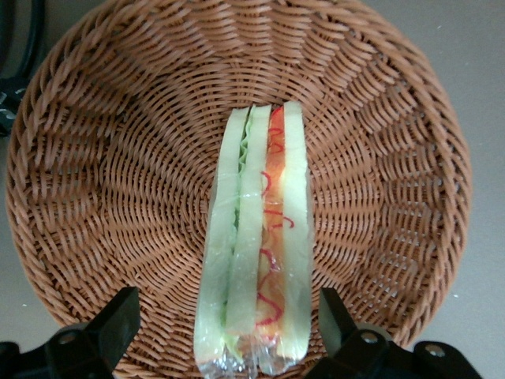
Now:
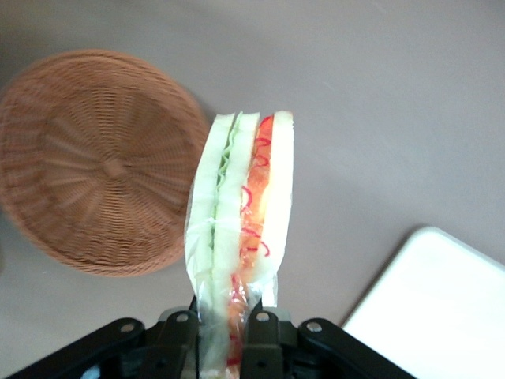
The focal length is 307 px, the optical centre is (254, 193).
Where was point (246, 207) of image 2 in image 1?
moved
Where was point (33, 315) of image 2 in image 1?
out of view
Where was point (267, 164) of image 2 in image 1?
moved
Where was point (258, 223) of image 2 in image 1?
moved
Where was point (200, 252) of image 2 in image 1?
moved
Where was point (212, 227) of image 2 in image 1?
moved
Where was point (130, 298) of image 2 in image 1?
out of view
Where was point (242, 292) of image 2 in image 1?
moved
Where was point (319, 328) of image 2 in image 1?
on the gripper
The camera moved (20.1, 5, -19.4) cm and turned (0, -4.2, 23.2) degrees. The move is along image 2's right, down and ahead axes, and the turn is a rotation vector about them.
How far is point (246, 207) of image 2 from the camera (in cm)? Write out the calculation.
Match in image 1: it moved, so can't triangulate
Depth by eye: about 13.8 cm
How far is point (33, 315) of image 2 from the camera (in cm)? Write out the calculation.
Match in image 1: out of view, so can't triangulate
Depth by eye: about 50.4 cm
